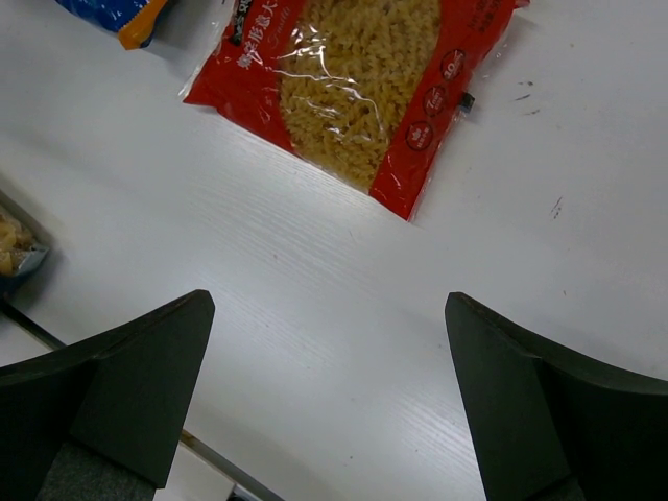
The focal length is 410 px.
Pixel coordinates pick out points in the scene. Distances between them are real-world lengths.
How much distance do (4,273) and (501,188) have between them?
46.3 cm

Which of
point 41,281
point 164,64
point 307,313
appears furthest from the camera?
point 41,281

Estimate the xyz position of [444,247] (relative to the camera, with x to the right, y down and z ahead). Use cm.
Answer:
(8.1, 0.0, 32.9)

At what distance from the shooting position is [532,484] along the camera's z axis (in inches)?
3.25

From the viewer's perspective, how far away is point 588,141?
0.987 ft

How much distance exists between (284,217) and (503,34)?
22.9 centimetres

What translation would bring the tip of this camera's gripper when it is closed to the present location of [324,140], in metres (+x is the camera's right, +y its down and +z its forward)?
(-0.009, -0.104, 0.176)

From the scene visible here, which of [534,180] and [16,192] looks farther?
[16,192]

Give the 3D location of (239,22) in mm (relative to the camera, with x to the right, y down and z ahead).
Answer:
(-84, -181, 327)

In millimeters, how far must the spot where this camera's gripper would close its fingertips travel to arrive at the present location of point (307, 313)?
216

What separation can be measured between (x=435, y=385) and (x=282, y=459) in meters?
0.158

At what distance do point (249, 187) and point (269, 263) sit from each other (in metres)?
0.071

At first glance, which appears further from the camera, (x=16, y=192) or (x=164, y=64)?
(x=16, y=192)

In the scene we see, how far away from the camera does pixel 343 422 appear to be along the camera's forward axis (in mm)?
354

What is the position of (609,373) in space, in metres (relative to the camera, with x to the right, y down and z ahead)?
(0.050, 0.024, 0.077)

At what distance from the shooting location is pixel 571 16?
11.86 inches

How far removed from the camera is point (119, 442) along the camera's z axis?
0.090 m

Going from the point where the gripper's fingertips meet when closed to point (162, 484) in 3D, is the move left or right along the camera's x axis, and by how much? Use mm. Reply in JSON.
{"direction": "left", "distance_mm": 44}

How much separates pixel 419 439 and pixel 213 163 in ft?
0.994

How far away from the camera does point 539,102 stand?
30.8cm

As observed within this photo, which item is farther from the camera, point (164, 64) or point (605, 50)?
point (164, 64)

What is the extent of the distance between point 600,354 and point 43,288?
1.747ft

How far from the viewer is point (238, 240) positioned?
1.229ft

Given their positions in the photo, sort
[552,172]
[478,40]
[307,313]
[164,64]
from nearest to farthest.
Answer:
[478,40], [552,172], [307,313], [164,64]

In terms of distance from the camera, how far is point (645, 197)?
0.293m

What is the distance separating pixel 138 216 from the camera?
0.402 metres

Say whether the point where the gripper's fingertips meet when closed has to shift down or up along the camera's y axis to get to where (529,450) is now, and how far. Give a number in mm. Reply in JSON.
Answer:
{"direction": "down", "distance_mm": 22}
